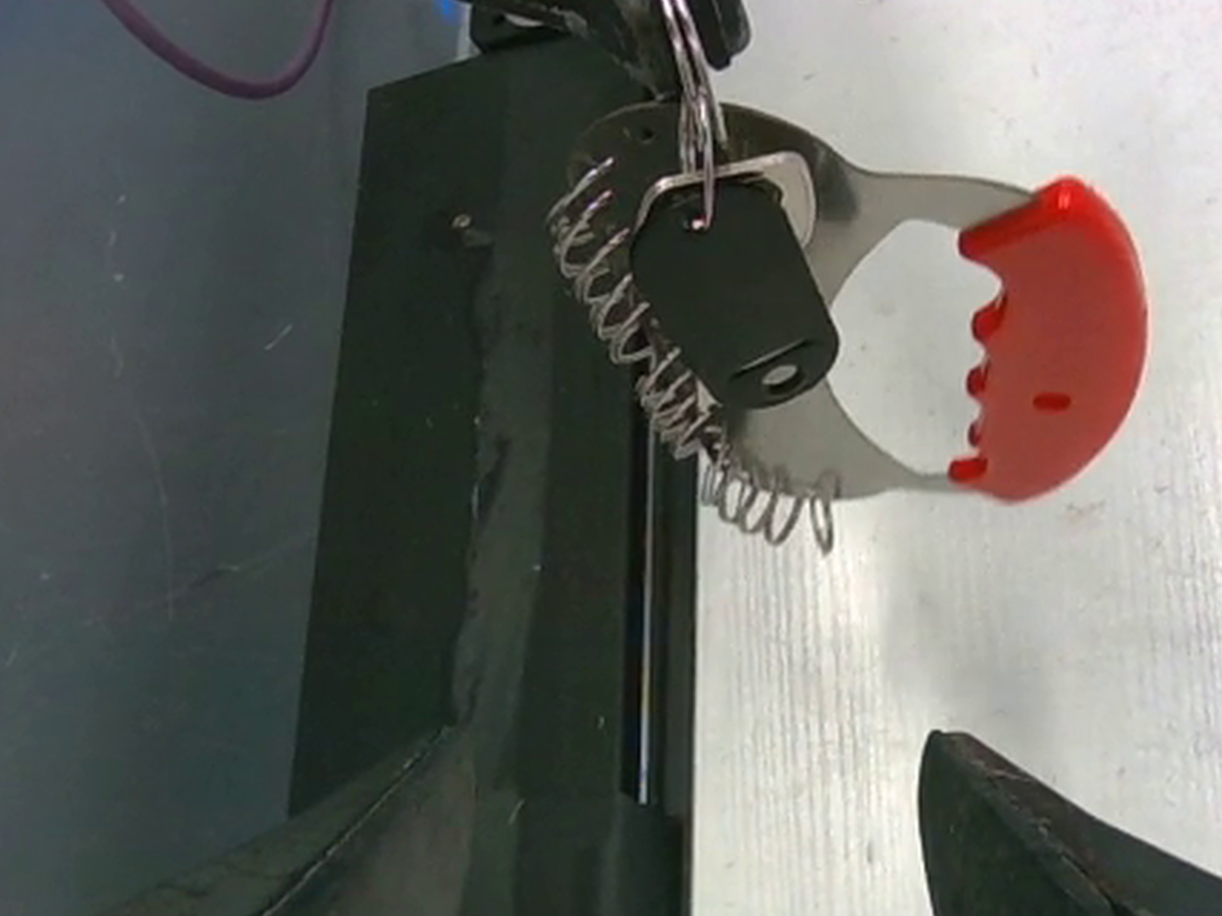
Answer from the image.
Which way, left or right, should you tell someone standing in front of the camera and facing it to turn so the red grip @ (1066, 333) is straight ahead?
left

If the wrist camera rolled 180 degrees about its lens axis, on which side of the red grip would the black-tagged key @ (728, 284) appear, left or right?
right

